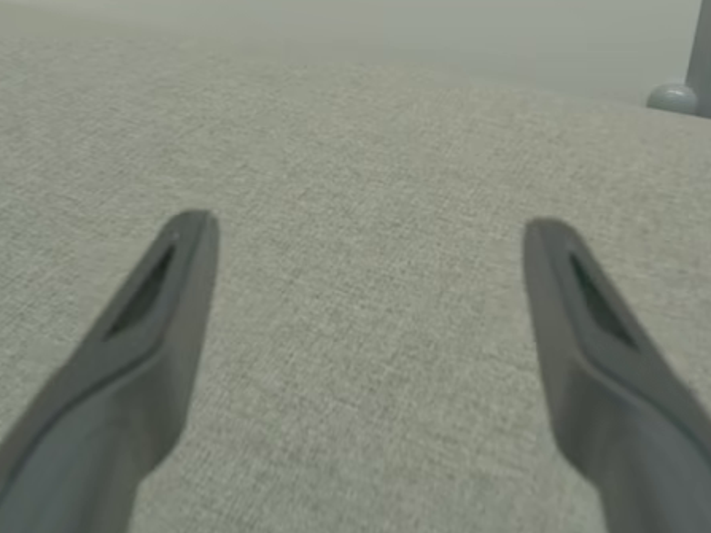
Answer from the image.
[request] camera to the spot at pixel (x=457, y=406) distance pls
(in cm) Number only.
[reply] 21
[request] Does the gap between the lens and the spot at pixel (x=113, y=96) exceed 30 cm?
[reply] yes
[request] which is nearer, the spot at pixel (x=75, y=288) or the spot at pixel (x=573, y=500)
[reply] spot at pixel (x=573, y=500)
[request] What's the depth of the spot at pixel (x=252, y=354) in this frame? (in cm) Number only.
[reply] 23
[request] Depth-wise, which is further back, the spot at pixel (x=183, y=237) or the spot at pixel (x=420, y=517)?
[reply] spot at pixel (x=420, y=517)
